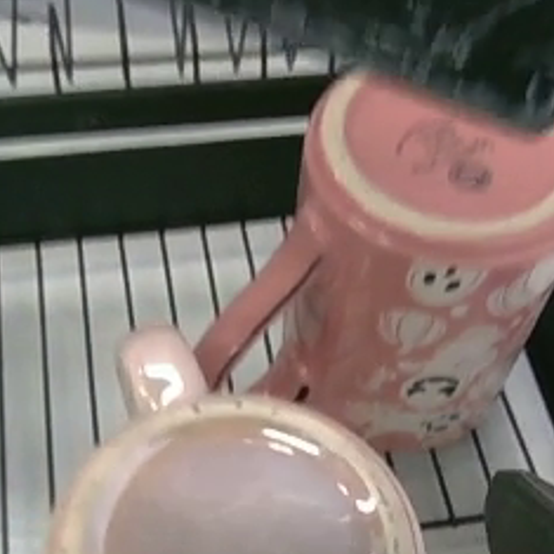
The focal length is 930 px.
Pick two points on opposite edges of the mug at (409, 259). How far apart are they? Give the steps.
Actual span ≈ 8.3 cm
Edge pixels: (298, 205), (533, 321)
Span in pixels = sqrt((533 - 298)^2 + (321 - 205)^2) = 262 px
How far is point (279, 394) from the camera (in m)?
0.340
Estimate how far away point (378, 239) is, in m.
0.258
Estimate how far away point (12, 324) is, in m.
0.385
